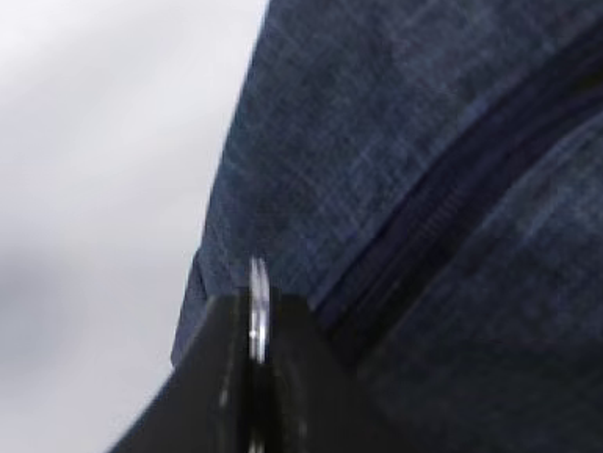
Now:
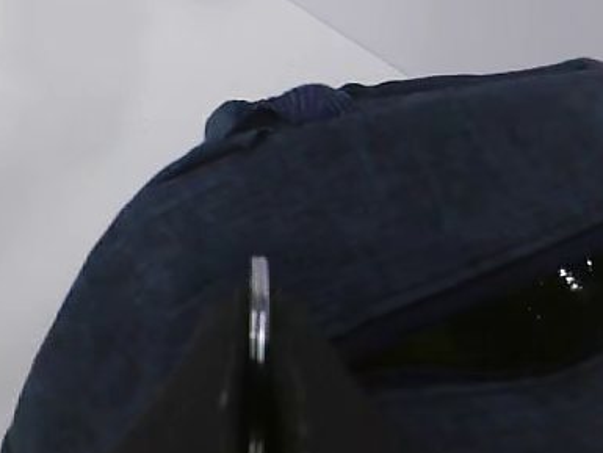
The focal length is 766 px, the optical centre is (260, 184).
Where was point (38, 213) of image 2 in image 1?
[187, 58]
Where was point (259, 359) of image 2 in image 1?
on the gripper
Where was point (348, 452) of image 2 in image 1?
on the gripper
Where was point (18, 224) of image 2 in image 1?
[169, 67]
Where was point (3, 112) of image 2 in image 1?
out of view
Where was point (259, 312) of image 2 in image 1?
on the gripper
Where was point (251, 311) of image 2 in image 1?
on the gripper
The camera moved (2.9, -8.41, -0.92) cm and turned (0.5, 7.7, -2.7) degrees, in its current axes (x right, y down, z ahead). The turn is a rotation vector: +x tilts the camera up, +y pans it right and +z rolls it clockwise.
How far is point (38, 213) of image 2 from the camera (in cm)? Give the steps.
Match in image 1: (187, 58)
Lens distortion: small
Corrected for the turn = (187, 58) rotated by (-0.5, -7.7, 2.7) degrees = (87, 56)
Shift in y = 56 − 213 = -157 px
Pixels from centre = 56 − 184 = -128 px
Depth = (focal length × move down − pixels from centre × move ahead) ÷ shift = (766 × (-8.41) − (-128) × (-0.92)) ÷ (-157) = (-6442.06 − 117.76) ÷ (-157) = -6559.82 ÷ (-157) = 41.8 cm
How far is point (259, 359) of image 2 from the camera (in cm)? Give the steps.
Match in image 1: it moves with the camera, so can't triangulate
Estimated depth ≈ 10.3 cm
